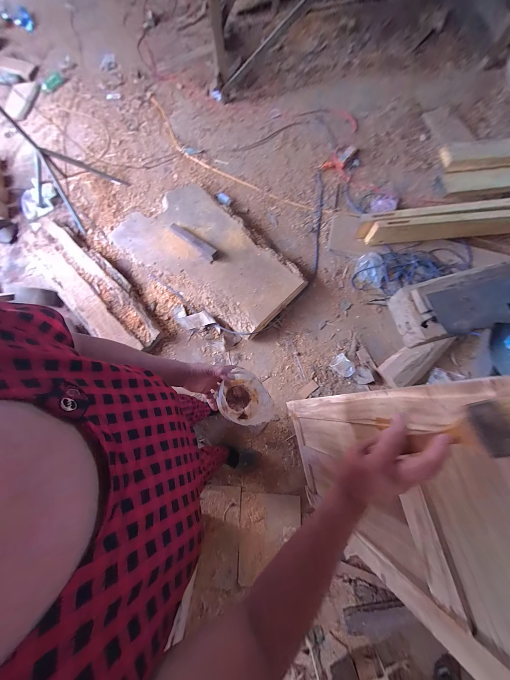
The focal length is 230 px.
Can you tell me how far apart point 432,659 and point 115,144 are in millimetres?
3485

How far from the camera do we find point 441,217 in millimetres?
1255

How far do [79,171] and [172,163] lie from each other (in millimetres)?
654

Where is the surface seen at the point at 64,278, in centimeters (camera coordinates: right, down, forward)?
(-124.2, -40.4, 147.6)

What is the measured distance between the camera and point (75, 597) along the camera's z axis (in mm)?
140

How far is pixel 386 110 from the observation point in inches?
72.42

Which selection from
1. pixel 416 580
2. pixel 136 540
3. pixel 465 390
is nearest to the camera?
pixel 136 540

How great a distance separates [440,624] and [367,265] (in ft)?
4.546

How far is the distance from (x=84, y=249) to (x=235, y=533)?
6.136 ft

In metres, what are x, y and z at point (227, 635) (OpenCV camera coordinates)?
(-0.029, 0.313, 0.239)

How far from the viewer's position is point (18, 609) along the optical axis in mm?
123

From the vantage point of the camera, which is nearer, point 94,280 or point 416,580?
point 416,580

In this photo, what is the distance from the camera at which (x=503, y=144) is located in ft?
4.853

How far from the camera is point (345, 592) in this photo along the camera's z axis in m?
0.980

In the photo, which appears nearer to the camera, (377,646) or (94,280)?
(377,646)

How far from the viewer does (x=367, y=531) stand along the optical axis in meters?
0.617

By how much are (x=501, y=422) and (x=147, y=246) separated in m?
1.666

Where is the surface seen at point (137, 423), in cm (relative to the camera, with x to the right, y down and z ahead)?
(-12.9, 9.2, 24.8)

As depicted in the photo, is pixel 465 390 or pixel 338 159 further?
pixel 338 159

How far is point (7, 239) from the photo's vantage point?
169.9 centimetres

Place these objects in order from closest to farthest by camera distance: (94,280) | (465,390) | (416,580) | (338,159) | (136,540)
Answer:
1. (136,540)
2. (465,390)
3. (416,580)
4. (94,280)
5. (338,159)

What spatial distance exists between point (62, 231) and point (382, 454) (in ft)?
7.196

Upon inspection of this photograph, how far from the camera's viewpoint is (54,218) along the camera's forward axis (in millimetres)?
1725
